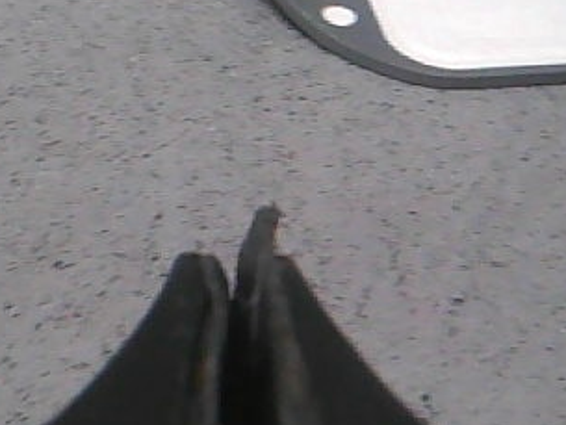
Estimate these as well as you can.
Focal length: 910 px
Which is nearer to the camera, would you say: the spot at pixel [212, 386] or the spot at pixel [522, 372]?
spot at pixel [212, 386]
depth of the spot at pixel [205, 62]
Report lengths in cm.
40.0
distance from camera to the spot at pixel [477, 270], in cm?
32.9
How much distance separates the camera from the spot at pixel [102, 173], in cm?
34.7
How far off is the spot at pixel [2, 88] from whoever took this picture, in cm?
37.7
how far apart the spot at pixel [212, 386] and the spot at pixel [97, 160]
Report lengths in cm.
26.3
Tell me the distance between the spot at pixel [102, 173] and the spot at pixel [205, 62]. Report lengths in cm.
8.1
